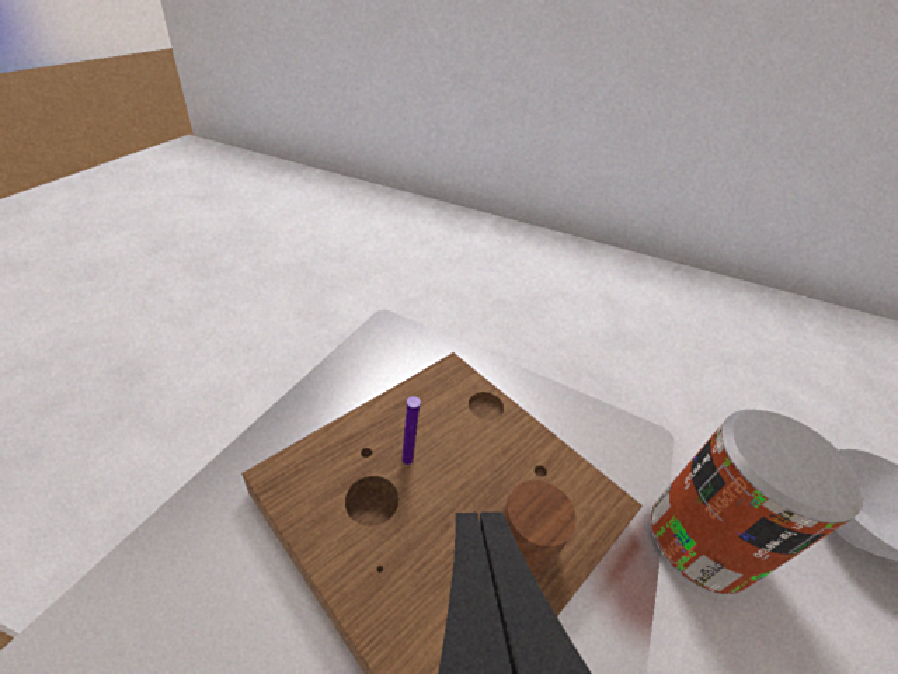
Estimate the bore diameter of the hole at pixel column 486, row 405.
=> 30 mm.
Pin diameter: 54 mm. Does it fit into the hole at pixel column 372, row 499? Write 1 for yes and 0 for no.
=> 0
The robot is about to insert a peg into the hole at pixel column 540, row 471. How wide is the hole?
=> 10 mm.
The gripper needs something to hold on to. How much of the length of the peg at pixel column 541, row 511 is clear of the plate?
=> 40 mm.
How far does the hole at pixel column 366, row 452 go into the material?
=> 8 mm.
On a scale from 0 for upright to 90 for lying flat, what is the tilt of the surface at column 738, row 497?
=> 0°.
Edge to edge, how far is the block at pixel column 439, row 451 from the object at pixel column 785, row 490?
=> 14 mm.
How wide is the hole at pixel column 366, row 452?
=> 8 mm.
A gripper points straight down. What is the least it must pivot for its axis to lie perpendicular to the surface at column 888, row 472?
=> 67°.
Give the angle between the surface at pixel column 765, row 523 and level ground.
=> 90°.
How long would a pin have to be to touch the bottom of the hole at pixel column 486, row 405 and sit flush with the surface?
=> 9 mm.
